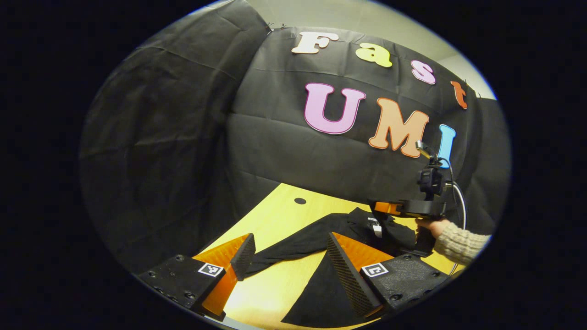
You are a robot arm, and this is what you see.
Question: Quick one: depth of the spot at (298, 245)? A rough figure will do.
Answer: Approx. 32 centimetres

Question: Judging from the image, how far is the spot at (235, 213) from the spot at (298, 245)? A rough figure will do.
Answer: Approx. 72 centimetres

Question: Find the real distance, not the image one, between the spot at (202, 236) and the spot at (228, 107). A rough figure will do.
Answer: Approx. 82 centimetres

